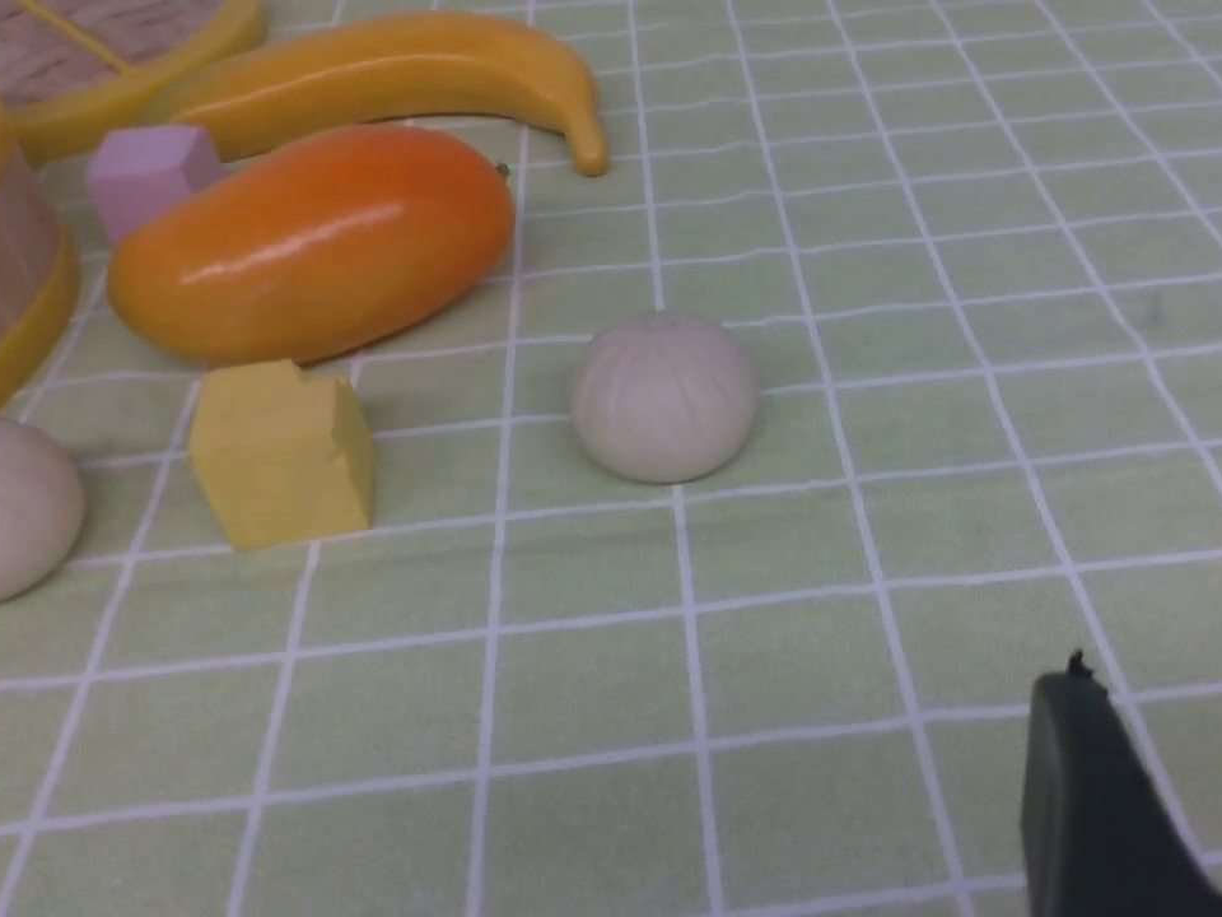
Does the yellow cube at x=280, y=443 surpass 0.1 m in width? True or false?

False

